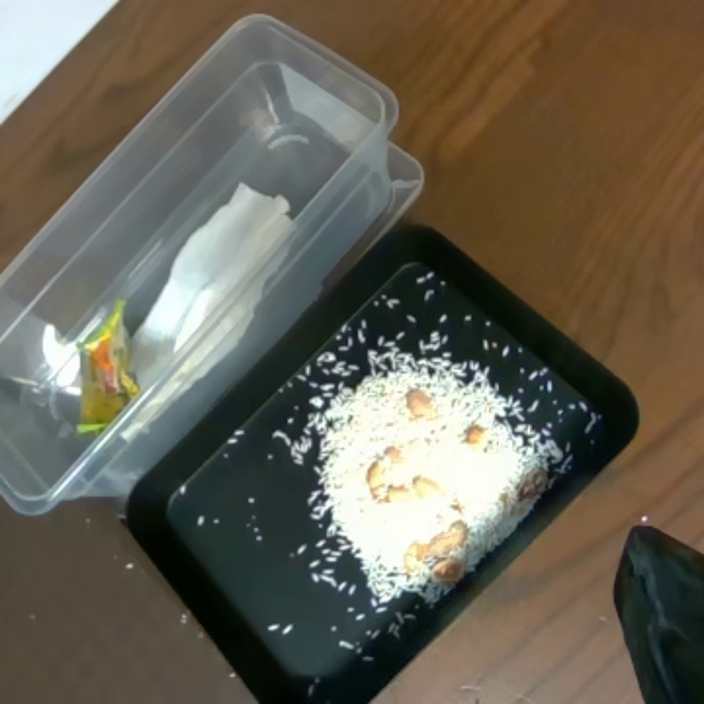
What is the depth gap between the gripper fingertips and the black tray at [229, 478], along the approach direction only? Around 281 mm.
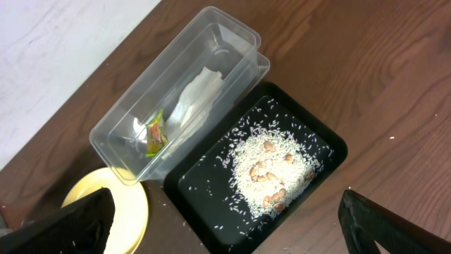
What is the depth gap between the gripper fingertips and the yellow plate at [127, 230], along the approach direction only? Around 239 mm.
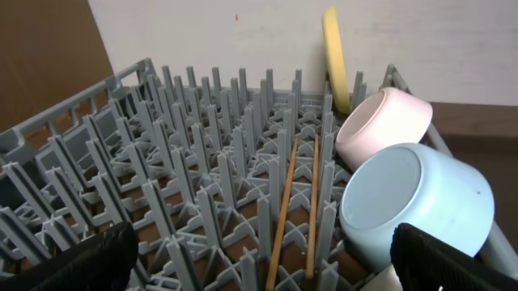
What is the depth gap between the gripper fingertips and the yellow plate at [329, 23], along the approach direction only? Around 363 mm.
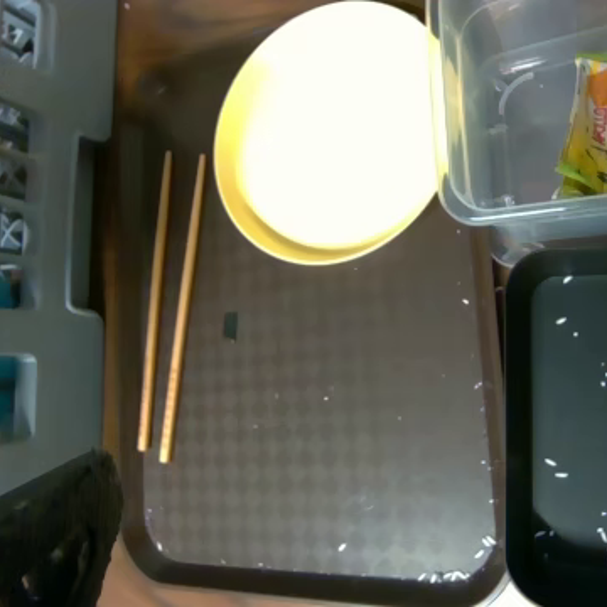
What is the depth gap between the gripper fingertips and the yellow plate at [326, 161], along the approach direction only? Around 324 mm.
